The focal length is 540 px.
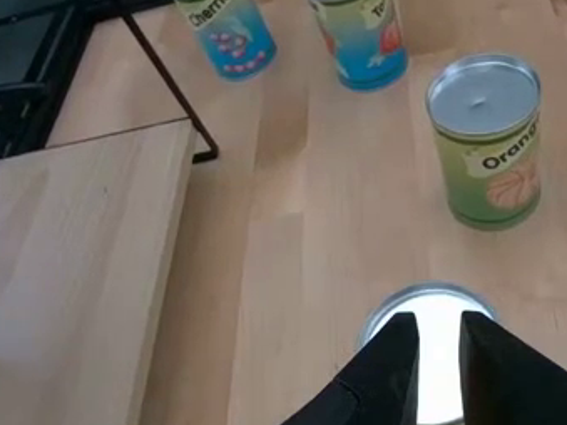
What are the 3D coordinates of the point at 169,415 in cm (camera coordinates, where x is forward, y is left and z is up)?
(37.0, 7.3, -13.4)

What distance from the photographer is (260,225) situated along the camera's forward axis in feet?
1.45

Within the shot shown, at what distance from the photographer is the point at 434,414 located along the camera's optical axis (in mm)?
217

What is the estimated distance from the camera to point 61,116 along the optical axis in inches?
25.19

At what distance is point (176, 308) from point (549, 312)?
26.6 centimetres

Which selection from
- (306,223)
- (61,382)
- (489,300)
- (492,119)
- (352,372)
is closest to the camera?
(352,372)

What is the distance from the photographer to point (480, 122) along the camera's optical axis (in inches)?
11.72

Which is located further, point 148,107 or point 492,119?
point 148,107

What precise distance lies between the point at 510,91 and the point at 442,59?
0.19m

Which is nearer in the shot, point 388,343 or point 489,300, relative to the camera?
point 388,343

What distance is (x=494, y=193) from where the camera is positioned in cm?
32.8

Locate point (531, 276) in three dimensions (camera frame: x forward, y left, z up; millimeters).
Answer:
(328, -160, -41)

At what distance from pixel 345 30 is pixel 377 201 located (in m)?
0.14

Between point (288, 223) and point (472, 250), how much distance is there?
0.15 m

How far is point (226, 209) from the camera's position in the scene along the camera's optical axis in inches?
18.31

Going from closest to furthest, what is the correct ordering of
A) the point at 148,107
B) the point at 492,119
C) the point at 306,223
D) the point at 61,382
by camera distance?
the point at 492,119 < the point at 61,382 < the point at 306,223 < the point at 148,107

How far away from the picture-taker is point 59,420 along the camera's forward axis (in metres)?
0.34

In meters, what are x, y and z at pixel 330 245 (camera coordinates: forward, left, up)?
(0.404, -0.036, -0.024)

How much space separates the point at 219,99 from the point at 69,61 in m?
0.23

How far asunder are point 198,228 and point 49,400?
16.6 centimetres

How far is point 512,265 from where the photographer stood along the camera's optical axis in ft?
1.11

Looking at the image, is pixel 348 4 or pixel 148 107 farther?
pixel 148 107

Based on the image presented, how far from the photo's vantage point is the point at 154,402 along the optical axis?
38.0cm
